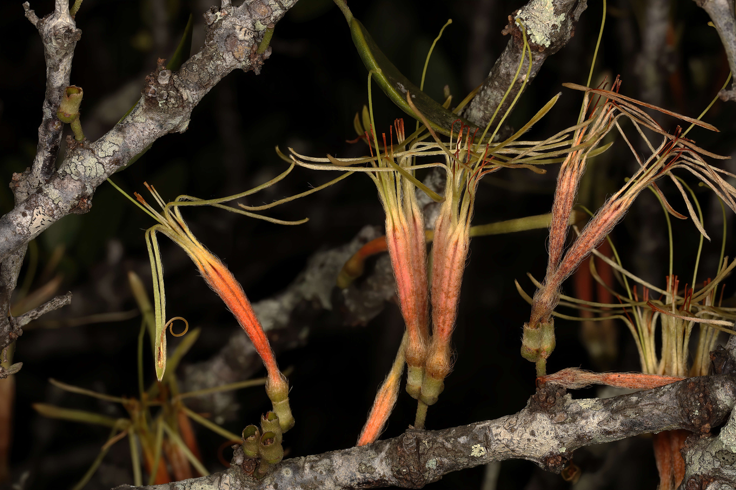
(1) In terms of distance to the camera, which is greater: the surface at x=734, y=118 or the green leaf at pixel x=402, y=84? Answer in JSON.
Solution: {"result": "surface at x=734, y=118"}
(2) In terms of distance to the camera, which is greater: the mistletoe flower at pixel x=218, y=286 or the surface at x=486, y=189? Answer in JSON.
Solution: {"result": "surface at x=486, y=189"}
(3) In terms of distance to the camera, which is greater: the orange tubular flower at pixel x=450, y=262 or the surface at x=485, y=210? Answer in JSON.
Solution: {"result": "surface at x=485, y=210"}
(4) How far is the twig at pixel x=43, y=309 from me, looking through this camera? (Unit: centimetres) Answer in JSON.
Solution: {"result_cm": 12.6}
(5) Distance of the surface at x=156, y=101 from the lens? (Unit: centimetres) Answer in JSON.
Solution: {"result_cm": 11.9}
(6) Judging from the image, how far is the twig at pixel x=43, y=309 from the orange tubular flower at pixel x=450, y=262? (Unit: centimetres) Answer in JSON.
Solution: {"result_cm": 5.2}
